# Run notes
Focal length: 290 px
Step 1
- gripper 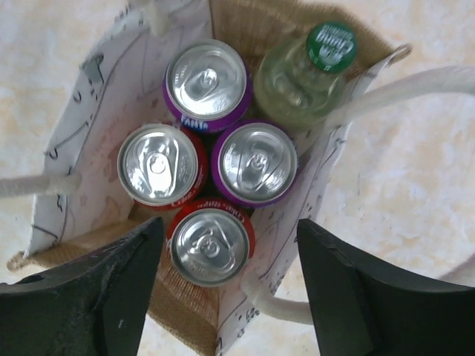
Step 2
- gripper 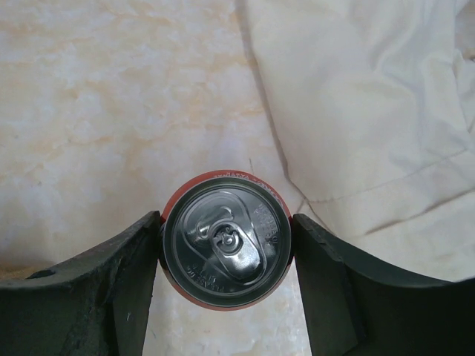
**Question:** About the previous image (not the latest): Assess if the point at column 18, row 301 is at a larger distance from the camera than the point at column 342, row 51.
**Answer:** No.

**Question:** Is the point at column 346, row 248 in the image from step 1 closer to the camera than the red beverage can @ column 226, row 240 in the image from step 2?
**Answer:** Yes.

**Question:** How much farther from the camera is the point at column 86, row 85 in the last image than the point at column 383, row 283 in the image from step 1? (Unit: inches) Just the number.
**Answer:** 8.5

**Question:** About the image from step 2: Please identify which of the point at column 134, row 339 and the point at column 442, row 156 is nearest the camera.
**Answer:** point at column 134, row 339

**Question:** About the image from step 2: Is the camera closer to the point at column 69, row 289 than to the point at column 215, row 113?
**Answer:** Yes.

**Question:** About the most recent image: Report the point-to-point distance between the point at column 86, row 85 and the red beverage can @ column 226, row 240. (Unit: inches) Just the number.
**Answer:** 9.5

